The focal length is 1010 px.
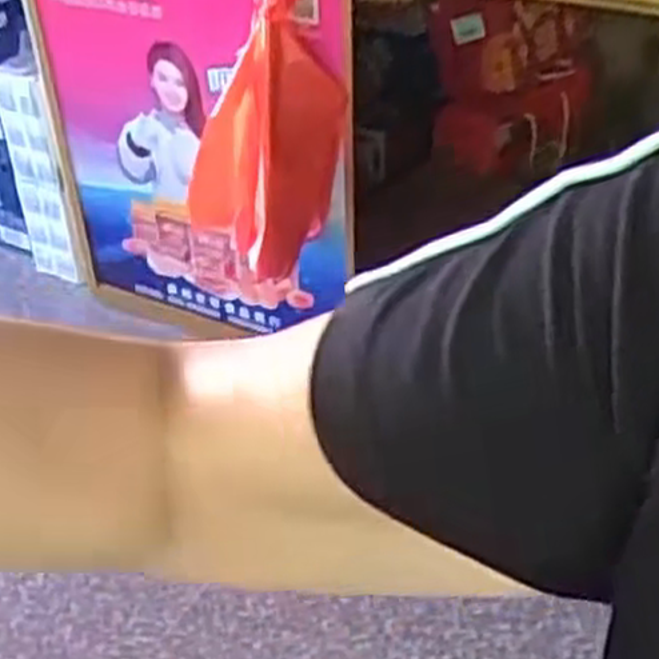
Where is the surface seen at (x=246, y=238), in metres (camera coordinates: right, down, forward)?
(-0.131, -0.138, 1.570)

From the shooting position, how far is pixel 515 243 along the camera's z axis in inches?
9.92

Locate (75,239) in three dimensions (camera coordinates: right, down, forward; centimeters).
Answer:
(-49.9, -17.3, 197.2)

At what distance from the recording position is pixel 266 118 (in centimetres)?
143.6

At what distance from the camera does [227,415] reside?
305mm

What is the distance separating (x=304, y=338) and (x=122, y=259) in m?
1.582

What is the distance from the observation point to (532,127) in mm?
2100

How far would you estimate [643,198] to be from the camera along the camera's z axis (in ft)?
0.753

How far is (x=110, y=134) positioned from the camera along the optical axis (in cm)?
179.7

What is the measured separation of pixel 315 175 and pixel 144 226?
0.358 m

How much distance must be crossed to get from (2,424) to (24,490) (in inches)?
0.94

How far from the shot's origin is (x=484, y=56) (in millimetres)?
2086

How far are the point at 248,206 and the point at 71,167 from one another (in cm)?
46.9

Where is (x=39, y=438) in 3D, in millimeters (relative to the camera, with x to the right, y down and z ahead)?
(-85, 32, 288)

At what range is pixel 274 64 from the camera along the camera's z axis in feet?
4.592

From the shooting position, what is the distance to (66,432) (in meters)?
0.292

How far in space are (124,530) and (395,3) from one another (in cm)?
172.0
